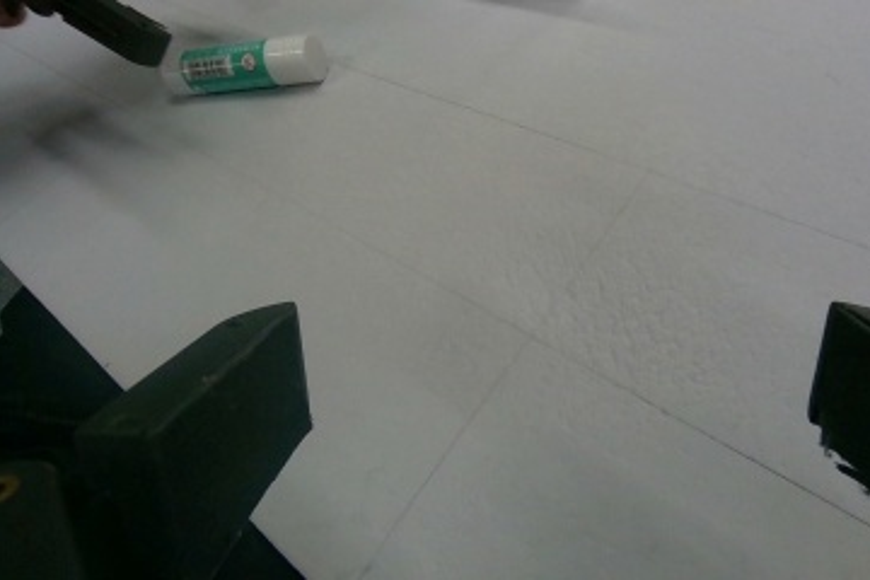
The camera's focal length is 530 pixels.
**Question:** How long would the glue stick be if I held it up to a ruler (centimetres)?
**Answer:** 10.3

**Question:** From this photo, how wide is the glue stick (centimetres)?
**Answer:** 2.5

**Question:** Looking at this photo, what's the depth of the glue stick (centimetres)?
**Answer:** 29.9

